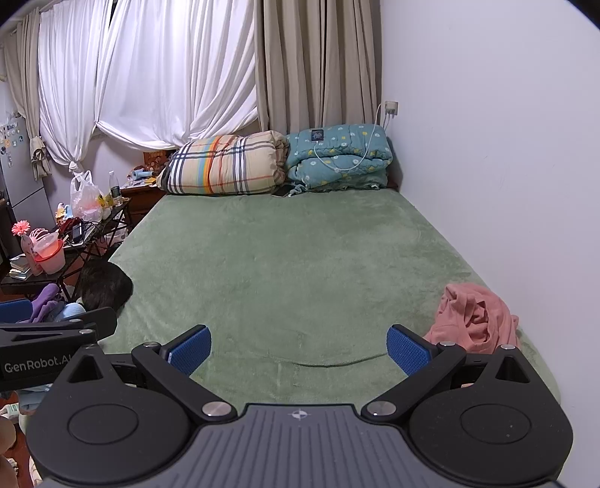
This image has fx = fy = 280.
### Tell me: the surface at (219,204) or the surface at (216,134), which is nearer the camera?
surface at (219,204)

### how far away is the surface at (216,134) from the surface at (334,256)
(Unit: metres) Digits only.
1.28

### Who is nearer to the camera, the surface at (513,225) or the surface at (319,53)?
surface at (513,225)

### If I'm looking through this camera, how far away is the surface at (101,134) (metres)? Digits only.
1.69

